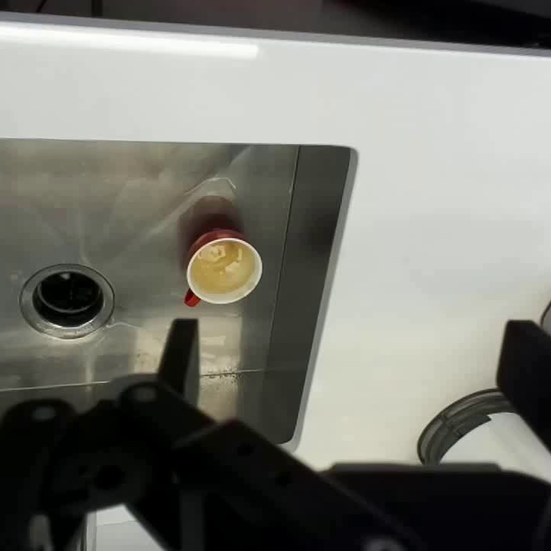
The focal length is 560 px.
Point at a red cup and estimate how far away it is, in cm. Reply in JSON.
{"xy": [225, 269], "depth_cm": 71.6}
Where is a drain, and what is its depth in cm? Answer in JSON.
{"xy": [66, 301], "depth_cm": 72.8}
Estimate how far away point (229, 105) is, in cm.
46.4
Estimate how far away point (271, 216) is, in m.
0.722
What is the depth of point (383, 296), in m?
0.614
